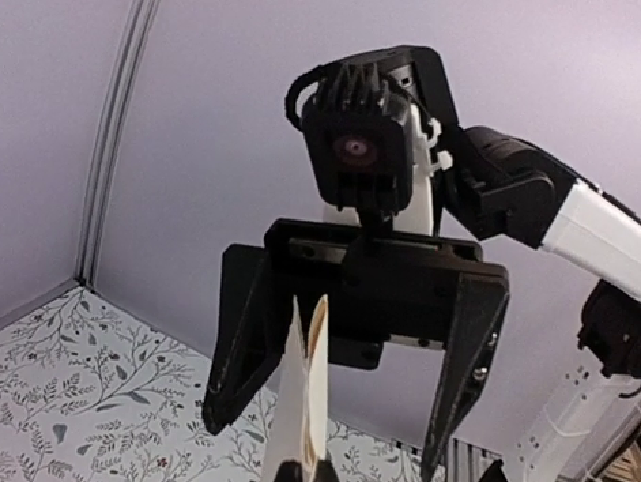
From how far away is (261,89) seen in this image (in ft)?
2.137

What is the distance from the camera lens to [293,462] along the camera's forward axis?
0.088 metres

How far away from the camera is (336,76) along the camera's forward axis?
150 mm

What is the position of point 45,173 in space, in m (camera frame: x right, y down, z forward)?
(-0.414, -0.102, 0.612)

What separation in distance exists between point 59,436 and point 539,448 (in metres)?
0.563

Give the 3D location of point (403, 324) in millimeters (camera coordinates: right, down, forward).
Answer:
(40, 40, 219)

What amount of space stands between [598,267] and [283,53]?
19.84 inches

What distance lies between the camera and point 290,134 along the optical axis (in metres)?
0.661

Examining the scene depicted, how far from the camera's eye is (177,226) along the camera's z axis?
29.36 inches

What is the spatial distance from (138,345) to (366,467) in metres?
0.398

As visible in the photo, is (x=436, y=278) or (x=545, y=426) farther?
(x=545, y=426)

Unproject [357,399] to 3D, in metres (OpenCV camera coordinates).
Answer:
(0.064, 0.272, 0.764)

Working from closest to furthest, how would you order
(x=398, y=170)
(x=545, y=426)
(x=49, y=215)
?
(x=398, y=170) < (x=545, y=426) < (x=49, y=215)

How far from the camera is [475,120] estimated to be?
23.45 inches

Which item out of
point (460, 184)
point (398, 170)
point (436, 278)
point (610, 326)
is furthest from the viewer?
point (610, 326)

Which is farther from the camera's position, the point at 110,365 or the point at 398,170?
the point at 110,365

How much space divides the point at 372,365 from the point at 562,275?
53.4 centimetres

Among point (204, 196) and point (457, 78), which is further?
point (204, 196)

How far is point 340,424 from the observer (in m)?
0.691

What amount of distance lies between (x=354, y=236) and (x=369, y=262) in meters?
0.025

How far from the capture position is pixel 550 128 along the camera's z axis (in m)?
0.574

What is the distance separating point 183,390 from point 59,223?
0.346 metres

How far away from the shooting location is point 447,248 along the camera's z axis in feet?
0.671
